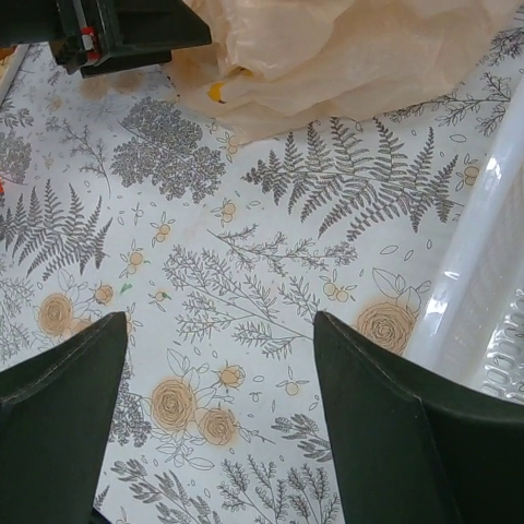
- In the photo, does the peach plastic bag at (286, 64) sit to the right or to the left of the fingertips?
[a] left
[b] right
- b
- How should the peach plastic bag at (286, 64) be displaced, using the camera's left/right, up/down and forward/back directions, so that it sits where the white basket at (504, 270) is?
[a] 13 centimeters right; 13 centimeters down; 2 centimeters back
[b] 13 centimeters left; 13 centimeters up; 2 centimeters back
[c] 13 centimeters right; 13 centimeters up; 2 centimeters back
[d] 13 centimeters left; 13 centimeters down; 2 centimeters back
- a
